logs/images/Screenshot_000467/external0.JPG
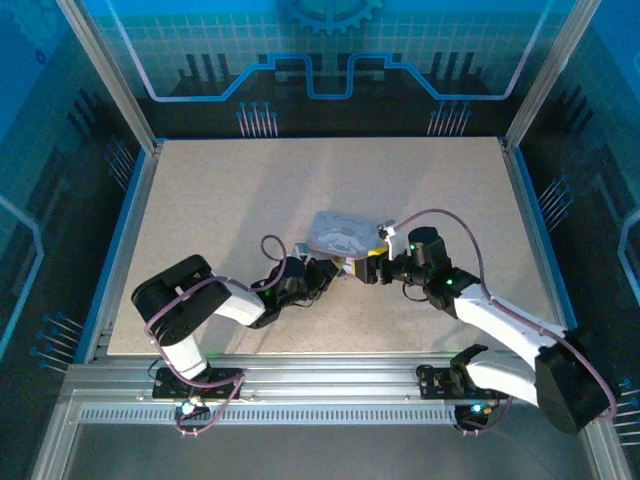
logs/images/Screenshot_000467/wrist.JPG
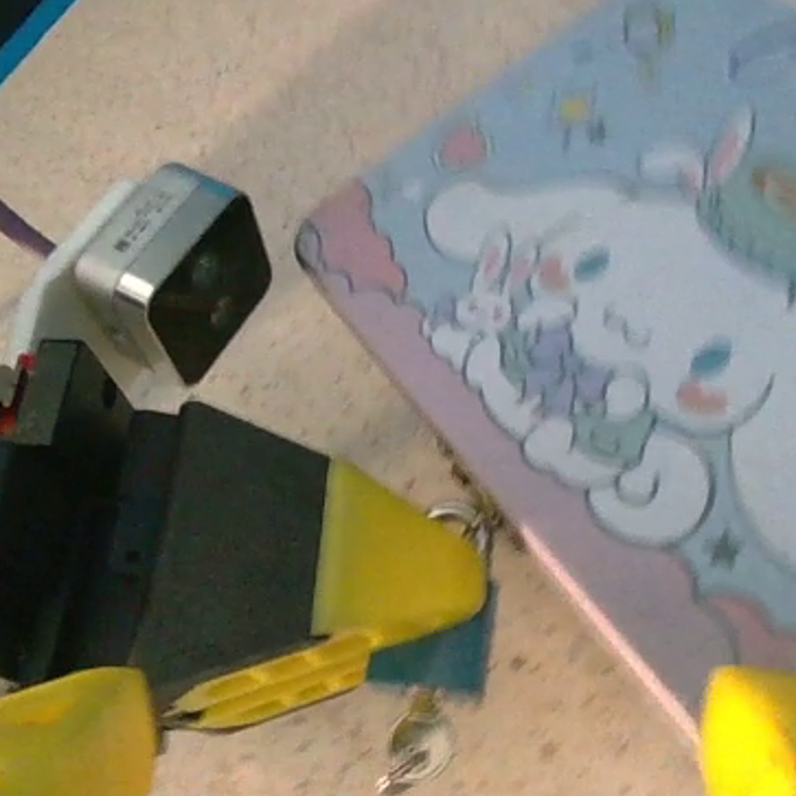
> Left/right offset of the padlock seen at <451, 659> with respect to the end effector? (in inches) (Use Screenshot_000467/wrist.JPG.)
right: 0.2 inches
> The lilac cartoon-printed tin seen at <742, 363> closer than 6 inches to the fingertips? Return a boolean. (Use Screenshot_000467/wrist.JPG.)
true
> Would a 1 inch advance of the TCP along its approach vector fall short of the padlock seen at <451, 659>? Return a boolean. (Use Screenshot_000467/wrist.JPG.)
true
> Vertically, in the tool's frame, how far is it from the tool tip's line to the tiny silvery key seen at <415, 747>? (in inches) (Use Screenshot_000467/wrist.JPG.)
down: 4.6 inches
